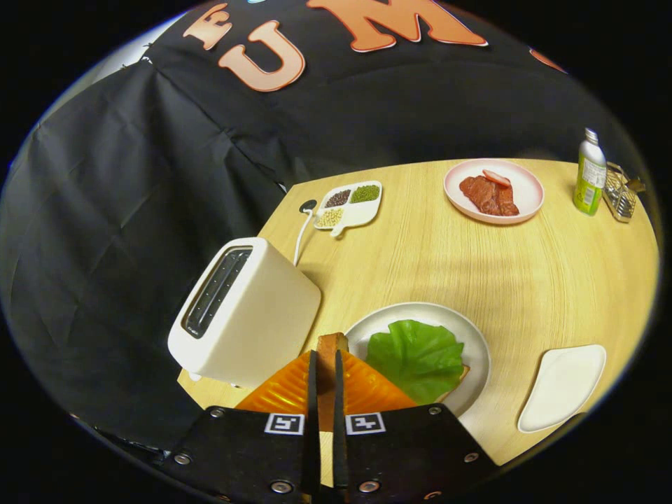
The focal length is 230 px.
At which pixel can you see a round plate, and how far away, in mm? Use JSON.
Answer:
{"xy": [474, 350], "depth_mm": 201}

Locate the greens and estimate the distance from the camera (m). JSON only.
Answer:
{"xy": [417, 357], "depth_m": 0.220}

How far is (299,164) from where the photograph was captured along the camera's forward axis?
0.90 meters

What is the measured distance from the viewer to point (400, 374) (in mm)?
213

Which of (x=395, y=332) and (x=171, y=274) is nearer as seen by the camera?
(x=395, y=332)

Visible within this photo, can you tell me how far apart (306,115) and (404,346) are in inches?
30.90

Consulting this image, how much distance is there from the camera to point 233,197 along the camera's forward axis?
90.4 centimetres

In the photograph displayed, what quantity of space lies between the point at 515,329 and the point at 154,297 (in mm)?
1067

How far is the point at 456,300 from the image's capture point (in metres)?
0.27

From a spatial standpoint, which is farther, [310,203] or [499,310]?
[310,203]

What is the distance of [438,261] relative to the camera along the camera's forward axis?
328mm

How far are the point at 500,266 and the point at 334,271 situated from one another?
0.910 feet

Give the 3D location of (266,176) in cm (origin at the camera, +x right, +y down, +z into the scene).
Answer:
(-31.5, -40.0, 97.0)

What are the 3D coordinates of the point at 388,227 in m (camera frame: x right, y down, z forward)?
(0.101, -0.055, 0.428)

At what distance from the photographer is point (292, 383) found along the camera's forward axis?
9.3cm

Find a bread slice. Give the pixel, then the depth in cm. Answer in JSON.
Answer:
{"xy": [332, 348], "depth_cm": 14.7}

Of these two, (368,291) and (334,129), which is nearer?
(368,291)

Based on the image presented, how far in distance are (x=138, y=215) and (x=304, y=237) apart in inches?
28.01

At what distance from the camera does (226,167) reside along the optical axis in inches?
33.14

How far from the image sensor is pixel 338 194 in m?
0.57

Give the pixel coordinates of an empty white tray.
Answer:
(562, 385)
